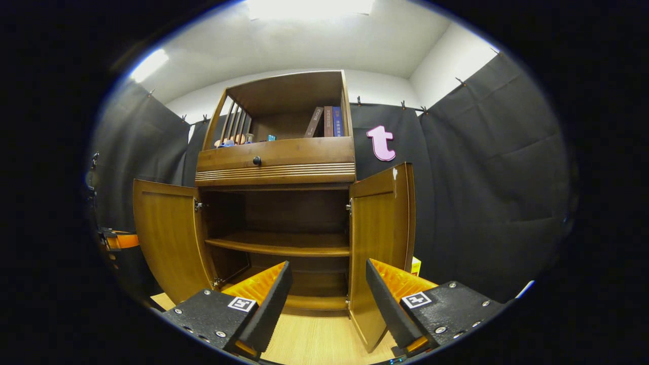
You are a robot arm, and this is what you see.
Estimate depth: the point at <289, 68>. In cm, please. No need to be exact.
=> About 182 centimeters.
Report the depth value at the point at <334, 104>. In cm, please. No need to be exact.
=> About 83 centimeters.
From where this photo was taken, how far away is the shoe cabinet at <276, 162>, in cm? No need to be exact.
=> About 45 centimeters.
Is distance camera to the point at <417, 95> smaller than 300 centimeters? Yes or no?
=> Yes.
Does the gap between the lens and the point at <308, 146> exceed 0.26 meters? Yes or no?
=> Yes.
